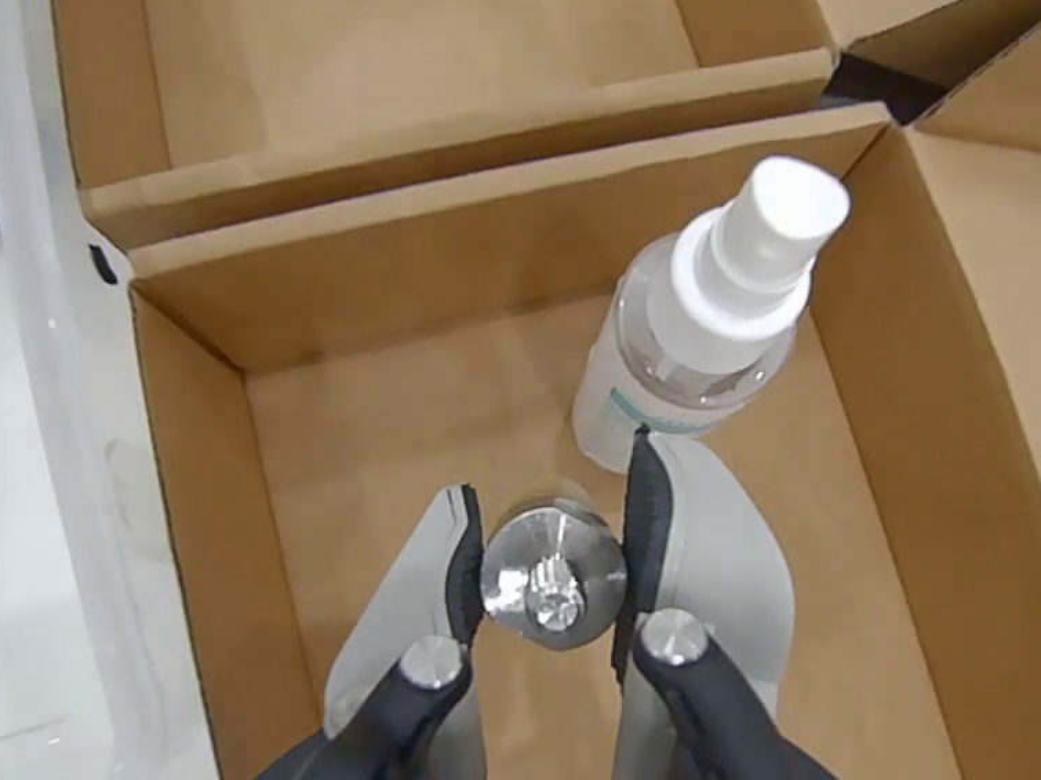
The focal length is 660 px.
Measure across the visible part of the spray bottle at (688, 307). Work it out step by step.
Actual size: about 3.9 cm
Edges: (619, 278), (791, 351)
Size in pixels = sqrt((791 - 619)^2 + (351 - 278)^2) = 187 px
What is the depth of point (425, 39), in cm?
24.8
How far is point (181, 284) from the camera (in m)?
0.17
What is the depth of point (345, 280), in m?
0.19
